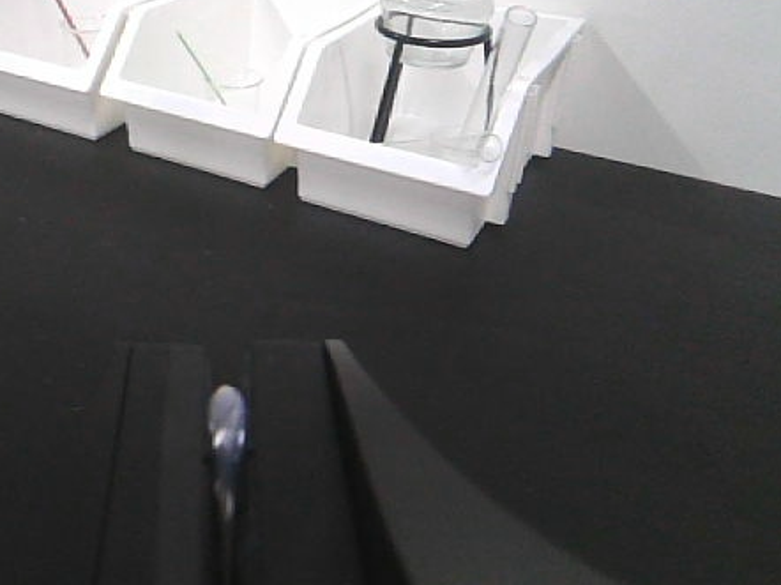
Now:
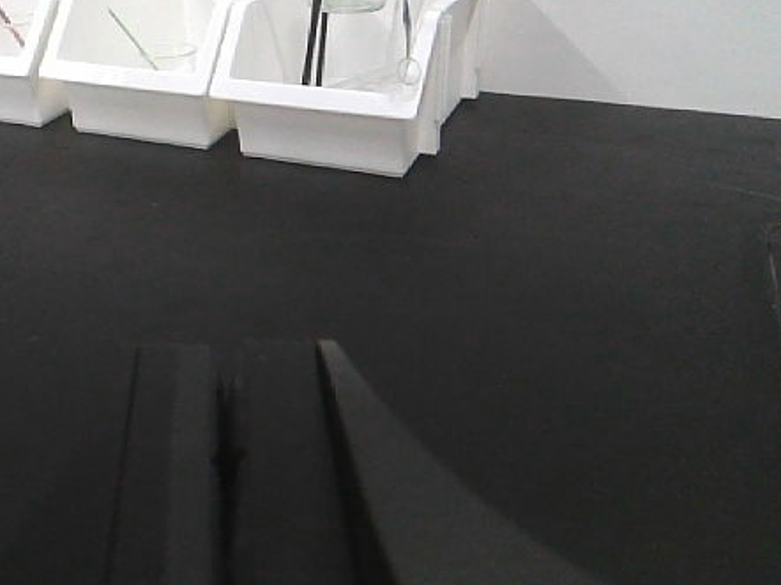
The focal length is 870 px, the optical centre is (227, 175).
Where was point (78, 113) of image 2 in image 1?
[135, 131]
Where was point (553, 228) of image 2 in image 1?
[625, 332]
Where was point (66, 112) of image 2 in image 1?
[122, 126]
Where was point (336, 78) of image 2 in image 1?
[408, 134]
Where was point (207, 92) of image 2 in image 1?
[272, 136]
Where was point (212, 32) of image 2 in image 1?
[283, 73]
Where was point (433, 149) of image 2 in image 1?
[501, 218]
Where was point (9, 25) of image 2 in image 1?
[74, 31]
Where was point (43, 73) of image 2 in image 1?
[104, 91]
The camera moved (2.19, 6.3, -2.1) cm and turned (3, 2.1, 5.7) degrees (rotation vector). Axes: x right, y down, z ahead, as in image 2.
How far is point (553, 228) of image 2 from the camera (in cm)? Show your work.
In image 1: (625, 332)
Lens distortion: small
Without the rotation = (625, 332) rotated by (-3, -2.1, -5.7) degrees = (606, 338)
Parallax in y = 338 - 228 = 110 px
Pixels from centre = 338 - 175 = 163 px
Depth = (focal length * move down - pixels from centre * move ahead) / parallax = (870 * 6.3 - 163 * (-2.1)) / 110 = (5481 - (-342.3)) / 110 = 5823.3 / 110 = 52.9 cm
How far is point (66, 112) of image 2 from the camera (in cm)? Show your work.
In image 1: (122, 126)
Lens distortion: small
Without the rotation = (122, 126) rotated by (-3, -2.1, -5.7) degrees = (88, 184)
Parallax in y = 184 - 112 = 72 px
Pixels from centre = 184 - 175 = 9 px
Depth = (focal length * move down - pixels from centre * move ahead) / parallax = (870 * 6.3 - 9 * (-2.1)) / 72 = (5481 - (-18.9)) / 72 = 5499.9 / 72 = 76.4 cm
